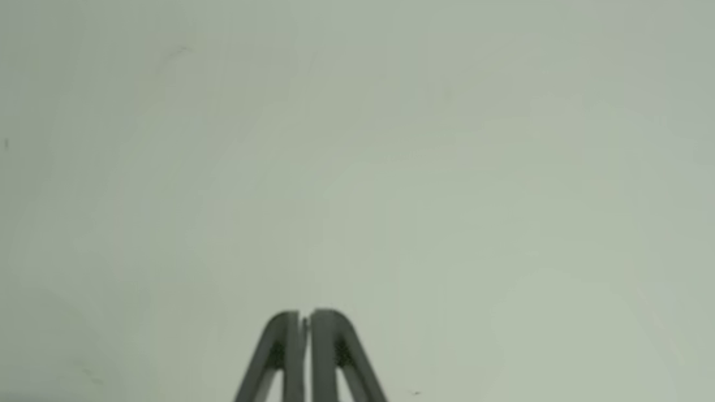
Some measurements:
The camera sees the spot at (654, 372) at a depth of 75cm.
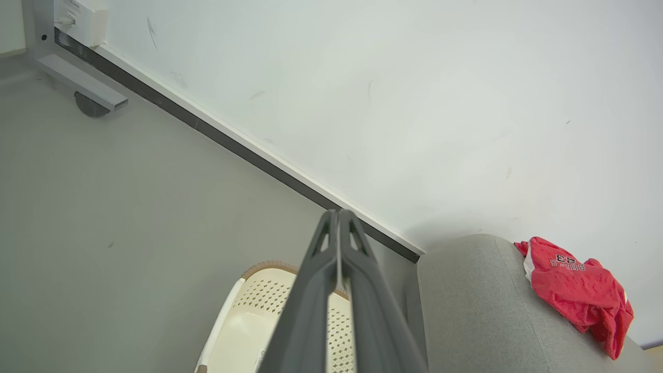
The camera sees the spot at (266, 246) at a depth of 61cm.
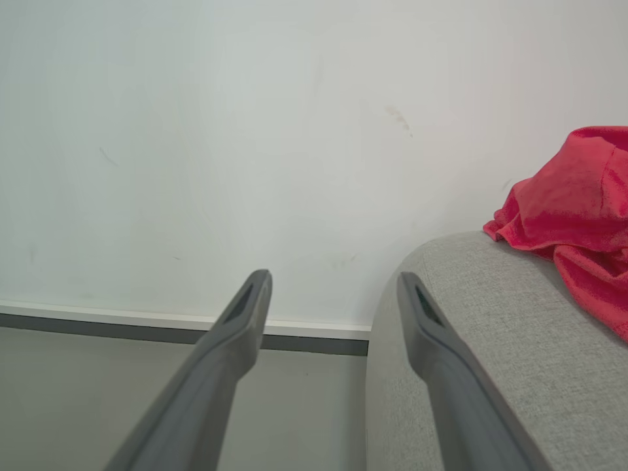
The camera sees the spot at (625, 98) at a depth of 37cm.
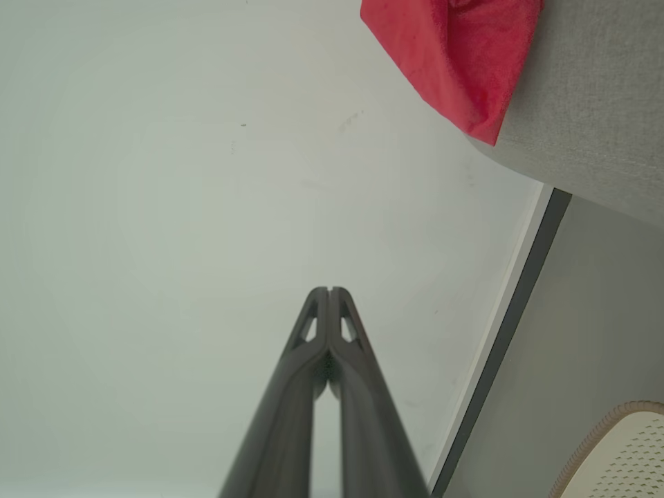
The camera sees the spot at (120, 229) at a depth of 59cm.
